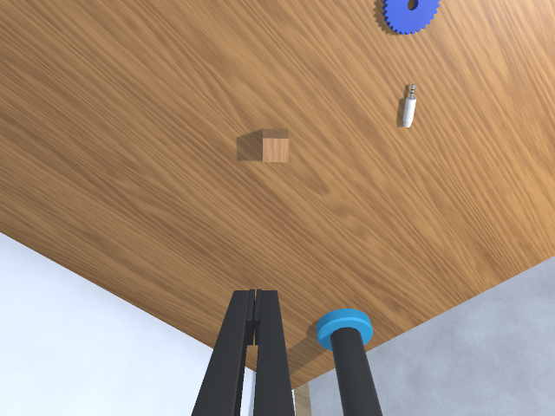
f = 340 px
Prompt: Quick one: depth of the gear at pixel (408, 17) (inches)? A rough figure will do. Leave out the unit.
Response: 12

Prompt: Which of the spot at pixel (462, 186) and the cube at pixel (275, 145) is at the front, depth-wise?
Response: cube at pixel (275, 145)

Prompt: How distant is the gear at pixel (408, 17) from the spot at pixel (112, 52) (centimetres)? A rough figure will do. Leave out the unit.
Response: 28

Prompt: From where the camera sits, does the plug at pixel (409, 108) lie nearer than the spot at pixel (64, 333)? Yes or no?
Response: yes

